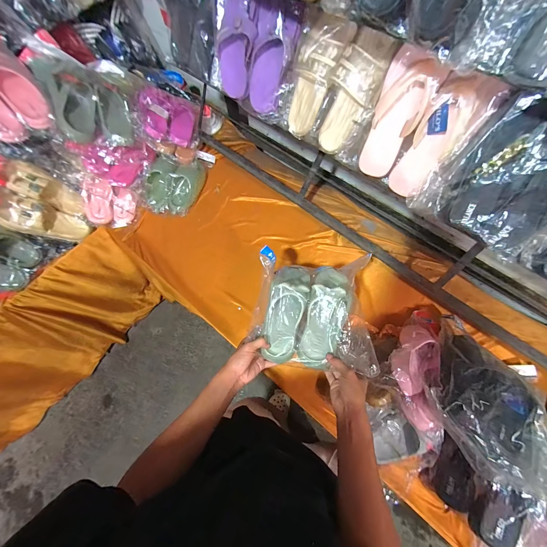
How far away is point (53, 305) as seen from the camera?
977 mm

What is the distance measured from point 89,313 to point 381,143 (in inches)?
52.23

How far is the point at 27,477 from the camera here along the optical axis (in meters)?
1.262

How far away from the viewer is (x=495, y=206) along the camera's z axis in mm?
459

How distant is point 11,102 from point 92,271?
1.876ft

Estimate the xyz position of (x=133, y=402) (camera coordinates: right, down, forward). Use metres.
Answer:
(-0.748, 0.692, 1.337)

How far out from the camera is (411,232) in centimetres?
87.9

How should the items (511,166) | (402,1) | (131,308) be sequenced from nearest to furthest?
(402,1) < (511,166) < (131,308)

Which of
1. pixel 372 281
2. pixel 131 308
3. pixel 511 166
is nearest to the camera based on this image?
pixel 511 166

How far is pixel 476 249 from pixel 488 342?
0.317m

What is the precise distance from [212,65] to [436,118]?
0.565 meters

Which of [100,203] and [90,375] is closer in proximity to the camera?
[100,203]

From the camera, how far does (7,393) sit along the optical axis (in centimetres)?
107.0

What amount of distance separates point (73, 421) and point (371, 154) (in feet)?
5.975

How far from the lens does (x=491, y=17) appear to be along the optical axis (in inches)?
11.37

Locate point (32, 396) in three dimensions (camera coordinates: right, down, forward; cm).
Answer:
(-114.2, 58.4, 118.3)

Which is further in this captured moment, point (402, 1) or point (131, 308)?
point (131, 308)

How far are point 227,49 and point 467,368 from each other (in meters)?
0.920

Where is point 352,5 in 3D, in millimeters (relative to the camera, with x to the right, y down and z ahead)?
(116, -396, 370)

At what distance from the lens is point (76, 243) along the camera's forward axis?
906mm

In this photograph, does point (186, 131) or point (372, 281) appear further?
point (186, 131)

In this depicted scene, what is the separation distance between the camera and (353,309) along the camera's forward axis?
0.750m

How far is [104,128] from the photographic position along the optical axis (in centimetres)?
81.3
